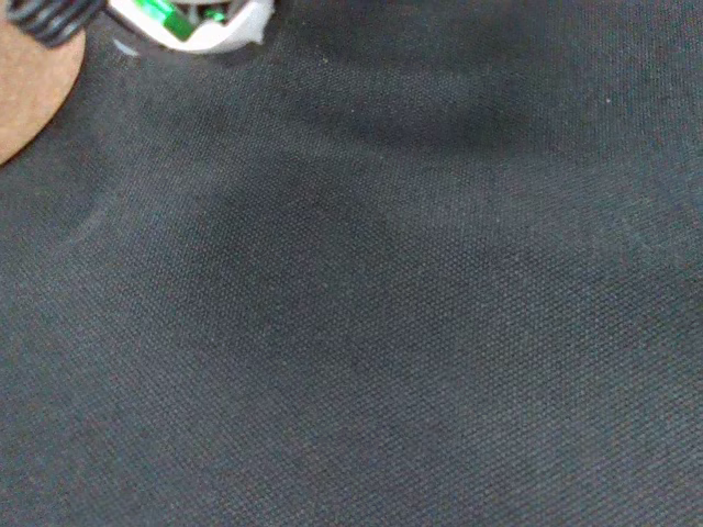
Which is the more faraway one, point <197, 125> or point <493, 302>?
point <197, 125>
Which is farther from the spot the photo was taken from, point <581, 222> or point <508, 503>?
point <581, 222>
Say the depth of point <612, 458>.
4.0 inches
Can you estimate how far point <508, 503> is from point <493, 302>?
1.3 inches
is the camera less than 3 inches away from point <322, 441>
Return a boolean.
false
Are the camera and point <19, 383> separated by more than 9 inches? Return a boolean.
false
